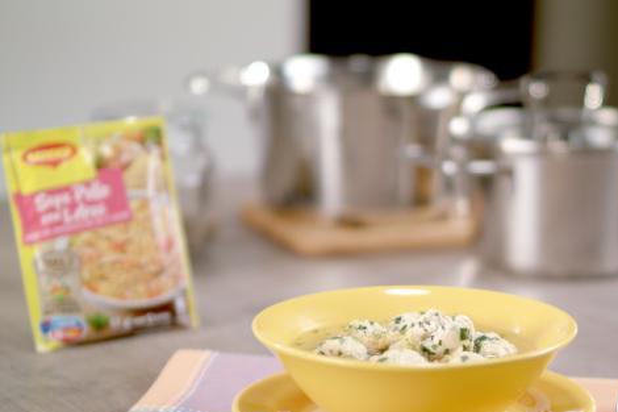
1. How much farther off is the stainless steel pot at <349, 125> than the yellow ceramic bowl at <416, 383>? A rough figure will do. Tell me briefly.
Close to 0.6 m.
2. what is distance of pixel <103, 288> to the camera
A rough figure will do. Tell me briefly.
The camera is 1.4 m from pixel <103, 288>.
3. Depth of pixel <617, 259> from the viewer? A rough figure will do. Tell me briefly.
Depth: 1.6 m.
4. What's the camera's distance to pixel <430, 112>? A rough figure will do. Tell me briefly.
Approximately 1.7 m.
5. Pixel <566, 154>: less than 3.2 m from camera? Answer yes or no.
Yes
